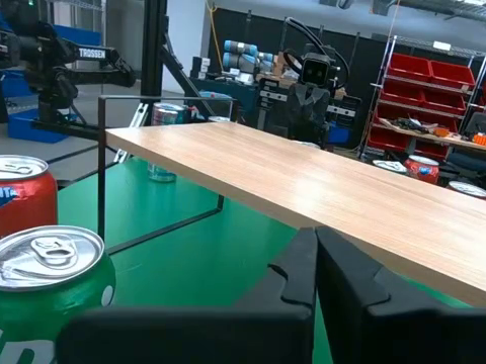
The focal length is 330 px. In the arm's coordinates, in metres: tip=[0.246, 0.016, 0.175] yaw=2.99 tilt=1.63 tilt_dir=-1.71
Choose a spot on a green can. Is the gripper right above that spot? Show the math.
Green can: pixel (44, 279)
Going straight down, the gripper lands at: (284, 360)
Gap right in the picture: about -0.121 m
Gap up in the picture: about 0.044 m
Picture right, in the arm's axes = (cos(yaw), sin(yaw)) = (cos(2.99), sin(2.99)) = (-0.989, 0.151)
Picture up, in the arm's axes = (-sin(yaw), cos(yaw)) = (-0.151, -0.989)
Move = gap right * picture right + gap up * picture up = -0.121 * (-0.989, 0.151) + 0.044 * (-0.151, -0.989) = (0.113, -0.062) m
New position = tip + move = (0.246, 0.016) + (0.113, -0.062) = (0.359, -0.046) m
Distance to move = sqrt(0.113^2 + (-0.062)^2) = 0.129 m
Lined up (within 0.02 m)? 0.129 >= 0.02, so no
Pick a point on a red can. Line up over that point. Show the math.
Red can: pixel (6, 183)
Going straight down, the gripper lands at: (284, 360)
Gap right in the picture: about -0.234 m
Gap up in the picture: about 0.162 m
Picture right, in the arm's axes = (cos(yaw), sin(yaw)) = (cos(2.99), sin(2.99)) = (-0.989, 0.151)
Picture up, in the arm's axes = (-sin(yaw), cos(yaw)) = (-0.151, -0.989)
Move = gap right * picture right + gap up * picture up = -0.234 * (-0.989, 0.151) + 0.162 * (-0.151, -0.989) = (0.207, -0.196) m
New position = tip + move = (0.246, 0.016) + (0.207, -0.196) = (0.453, -0.180) m
Distance to move = sqrt(0.207^2 + (-0.196)^2) = 0.285 m
Lined up before the move (within 0.02 m)? 0.285 >= 0.02, so no
